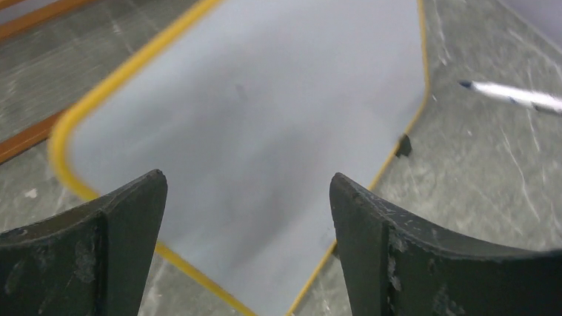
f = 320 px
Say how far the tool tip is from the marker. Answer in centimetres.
16.4 centimetres
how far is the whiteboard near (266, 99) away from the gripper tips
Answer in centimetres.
8.2 centimetres
